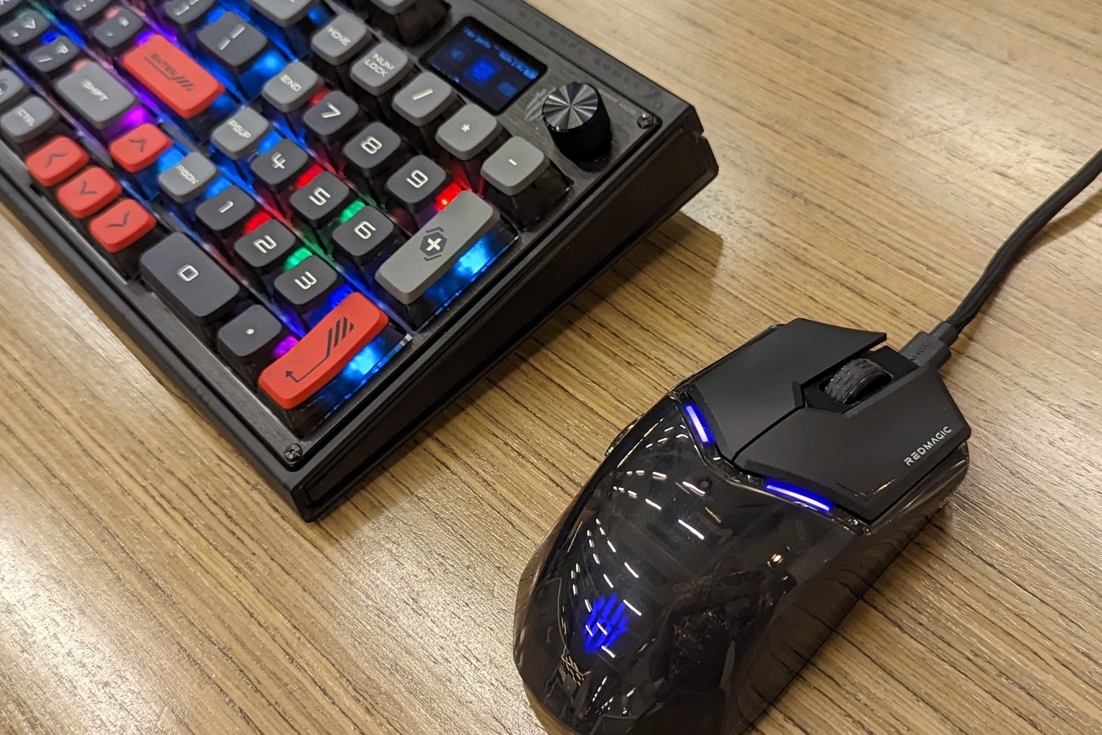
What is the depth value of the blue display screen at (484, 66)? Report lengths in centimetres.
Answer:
~33.5 centimetres.
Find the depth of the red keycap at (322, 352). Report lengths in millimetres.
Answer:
~303 millimetres.
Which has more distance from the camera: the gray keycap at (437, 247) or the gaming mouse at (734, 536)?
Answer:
The gray keycap.
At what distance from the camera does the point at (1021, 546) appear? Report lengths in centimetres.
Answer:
~28.8 centimetres.
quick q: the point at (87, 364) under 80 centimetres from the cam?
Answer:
Yep.
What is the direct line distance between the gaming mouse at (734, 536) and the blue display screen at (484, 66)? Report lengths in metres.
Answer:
~0.155 metres.
